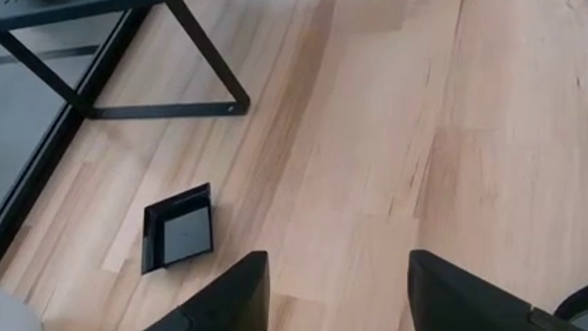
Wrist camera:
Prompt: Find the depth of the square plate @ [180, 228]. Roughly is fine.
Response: 0.36 meters

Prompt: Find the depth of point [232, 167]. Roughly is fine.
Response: 0.39 meters

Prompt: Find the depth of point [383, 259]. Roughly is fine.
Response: 0.29 meters

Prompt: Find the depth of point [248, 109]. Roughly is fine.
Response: 0.42 meters

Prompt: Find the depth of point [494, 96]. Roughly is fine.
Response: 0.32 meters

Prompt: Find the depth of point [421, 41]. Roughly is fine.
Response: 0.38 meters

